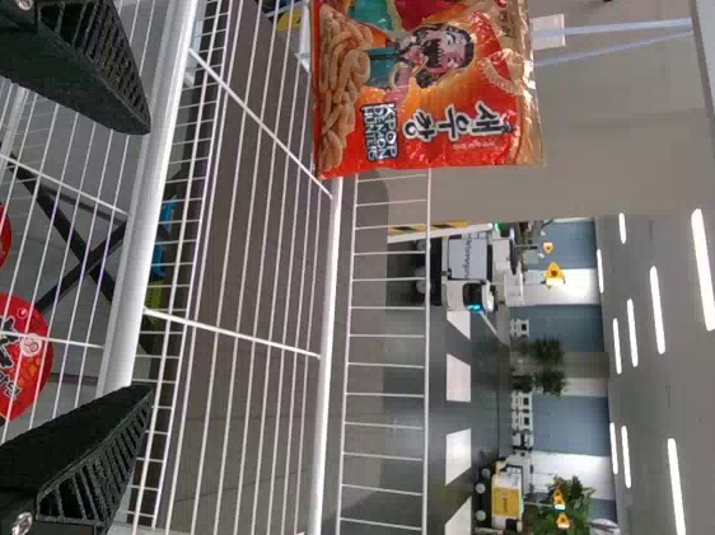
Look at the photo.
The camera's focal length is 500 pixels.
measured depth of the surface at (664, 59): 4.7 feet.
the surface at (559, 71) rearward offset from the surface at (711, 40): 3.6 feet.
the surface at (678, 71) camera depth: 4.6 feet.
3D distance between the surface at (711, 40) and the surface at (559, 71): 3.9 feet.
